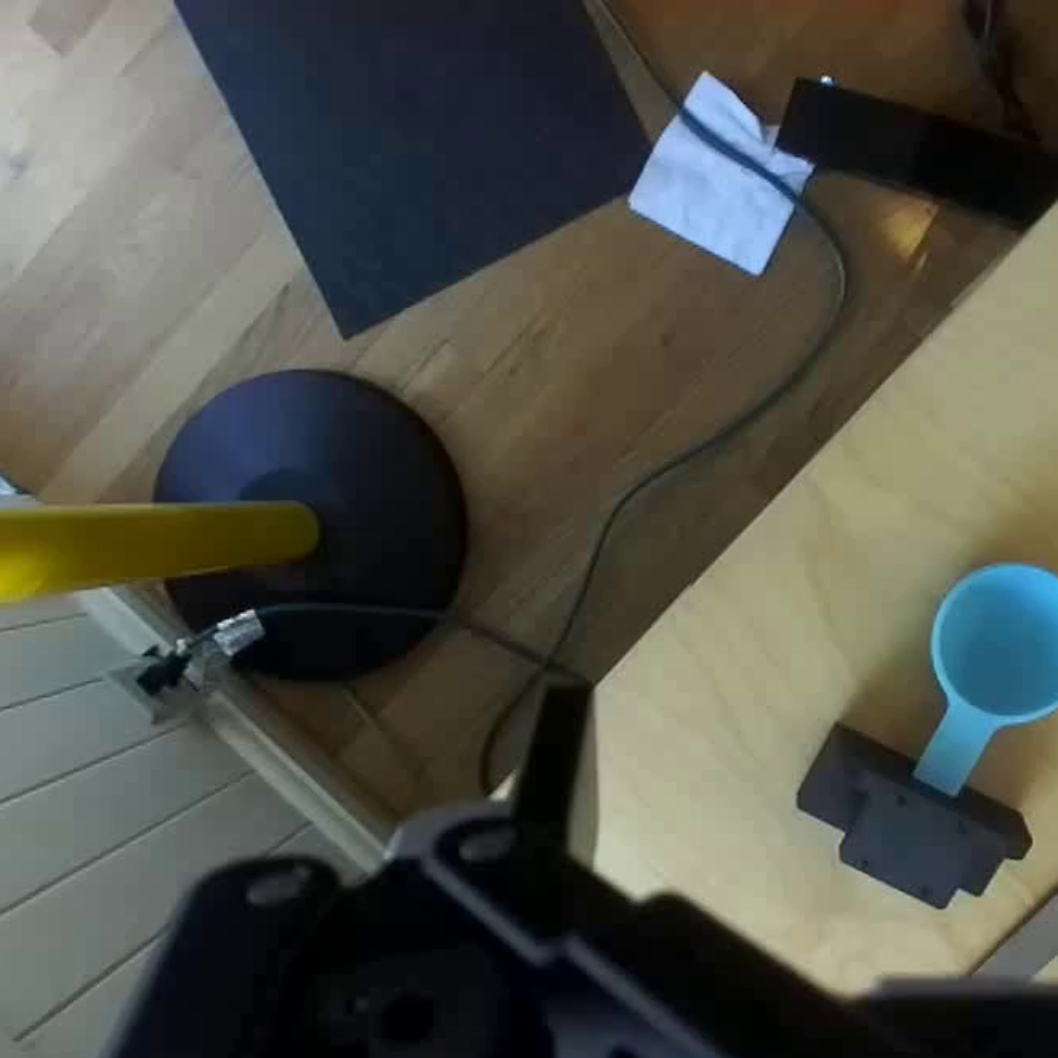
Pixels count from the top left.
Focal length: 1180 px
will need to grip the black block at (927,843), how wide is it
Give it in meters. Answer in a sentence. The black block at (927,843) has a width of 0.049 m.
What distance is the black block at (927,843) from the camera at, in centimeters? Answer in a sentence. The black block at (927,843) appears at a camera distance of 51.8 cm.
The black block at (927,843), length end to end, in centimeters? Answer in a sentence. In real life, the black block at (927,843) is about 9.3 cm long.
